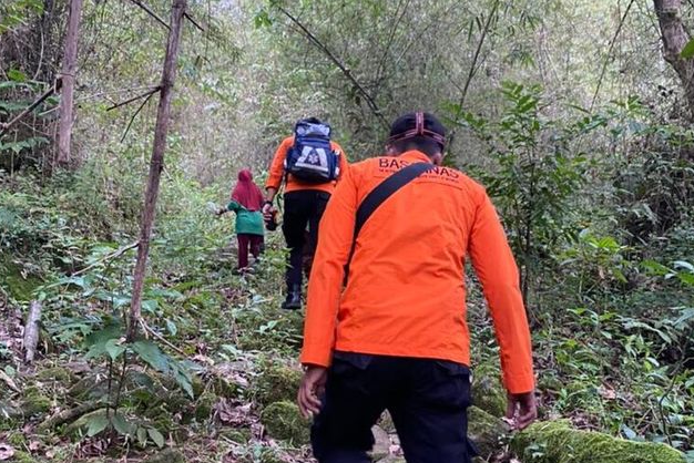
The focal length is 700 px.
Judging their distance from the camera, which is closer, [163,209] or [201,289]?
[201,289]

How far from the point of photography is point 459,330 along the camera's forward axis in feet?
8.52

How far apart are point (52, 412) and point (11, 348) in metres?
0.96

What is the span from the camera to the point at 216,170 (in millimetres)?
16015

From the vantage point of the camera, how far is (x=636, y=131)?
648 cm

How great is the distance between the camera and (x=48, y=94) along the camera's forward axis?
10.9 feet

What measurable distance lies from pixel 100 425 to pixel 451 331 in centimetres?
207

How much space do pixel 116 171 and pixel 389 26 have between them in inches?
175

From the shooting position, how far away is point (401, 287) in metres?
2.56

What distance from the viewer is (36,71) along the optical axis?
8856mm

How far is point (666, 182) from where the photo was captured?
7879mm

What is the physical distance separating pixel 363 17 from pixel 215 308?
574cm

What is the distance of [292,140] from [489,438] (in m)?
3.16

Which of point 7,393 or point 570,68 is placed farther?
point 570,68

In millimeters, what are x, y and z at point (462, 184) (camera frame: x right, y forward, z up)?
(462, 2791, 188)

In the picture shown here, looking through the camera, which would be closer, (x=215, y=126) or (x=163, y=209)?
(x=163, y=209)

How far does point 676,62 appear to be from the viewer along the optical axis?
835cm

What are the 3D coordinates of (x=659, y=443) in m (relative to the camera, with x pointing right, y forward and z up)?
(1.65, 3.67, -1.12)

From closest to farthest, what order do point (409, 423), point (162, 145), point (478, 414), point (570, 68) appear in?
point (409, 423), point (162, 145), point (478, 414), point (570, 68)

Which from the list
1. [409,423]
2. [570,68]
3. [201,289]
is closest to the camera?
[409,423]

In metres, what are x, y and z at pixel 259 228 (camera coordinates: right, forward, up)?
(-1.03, 8.32, 0.03)

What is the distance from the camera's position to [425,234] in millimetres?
2623

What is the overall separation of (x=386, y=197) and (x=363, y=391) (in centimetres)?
74
